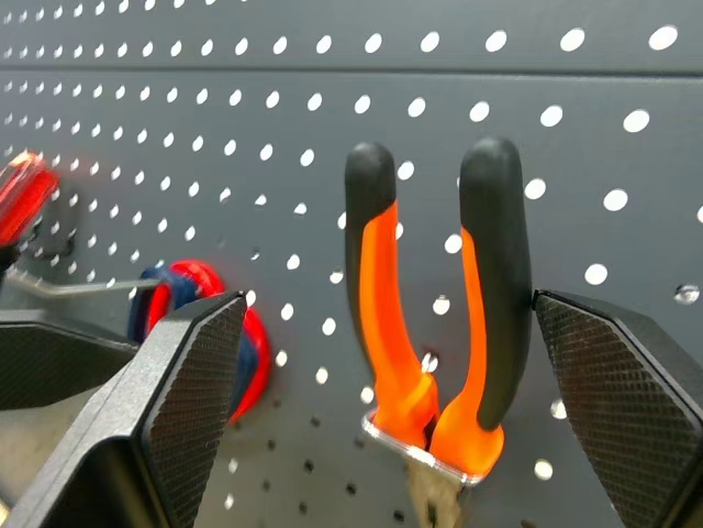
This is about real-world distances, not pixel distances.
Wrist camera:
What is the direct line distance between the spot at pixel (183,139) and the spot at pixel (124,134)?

around 54 mm

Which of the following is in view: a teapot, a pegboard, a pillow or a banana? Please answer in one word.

Pegboard

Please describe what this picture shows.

A hand tool with orange and black handles hangs on a grey perforated board between two dark gripper fingers, with red and blue items to the left.

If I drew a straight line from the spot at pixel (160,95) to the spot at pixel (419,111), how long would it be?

around 151 mm

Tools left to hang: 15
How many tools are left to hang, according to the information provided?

15 tools

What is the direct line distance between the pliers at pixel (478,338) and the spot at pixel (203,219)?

around 162 mm

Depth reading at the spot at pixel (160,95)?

around 231 mm

